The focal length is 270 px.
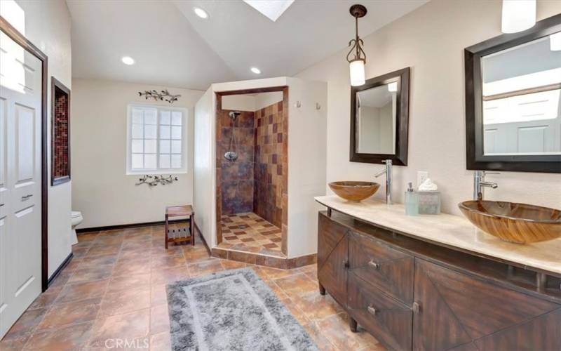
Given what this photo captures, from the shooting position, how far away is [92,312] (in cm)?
217

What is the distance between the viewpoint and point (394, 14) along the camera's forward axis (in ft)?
7.08

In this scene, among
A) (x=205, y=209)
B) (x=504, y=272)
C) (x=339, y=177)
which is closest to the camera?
(x=504, y=272)

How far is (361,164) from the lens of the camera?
2.63 m

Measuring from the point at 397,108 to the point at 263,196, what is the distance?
3256mm

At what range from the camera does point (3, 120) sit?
1.83 meters

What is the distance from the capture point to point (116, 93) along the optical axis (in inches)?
171

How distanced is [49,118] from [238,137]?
305cm

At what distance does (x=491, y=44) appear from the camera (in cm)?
154

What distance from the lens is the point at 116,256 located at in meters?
3.35

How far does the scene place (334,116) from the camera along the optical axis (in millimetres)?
2975

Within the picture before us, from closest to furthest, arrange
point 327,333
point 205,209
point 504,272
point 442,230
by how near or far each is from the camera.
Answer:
point 504,272 → point 442,230 → point 327,333 → point 205,209

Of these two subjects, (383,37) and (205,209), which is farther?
(205,209)

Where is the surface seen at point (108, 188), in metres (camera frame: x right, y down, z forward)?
(-2.81, 0.21, 4.36)

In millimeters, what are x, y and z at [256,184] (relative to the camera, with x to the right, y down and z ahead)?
(-485, 176, 5355)

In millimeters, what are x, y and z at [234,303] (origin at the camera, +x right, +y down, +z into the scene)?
(-394, 1096, 2291)

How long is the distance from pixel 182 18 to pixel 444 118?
10.8ft

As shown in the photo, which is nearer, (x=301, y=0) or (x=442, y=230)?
(x=442, y=230)

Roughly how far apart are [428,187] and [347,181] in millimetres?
941

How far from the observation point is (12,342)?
182cm

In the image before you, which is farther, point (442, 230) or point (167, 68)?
point (167, 68)

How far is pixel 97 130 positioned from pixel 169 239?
216 centimetres

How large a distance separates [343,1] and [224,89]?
1.56 meters
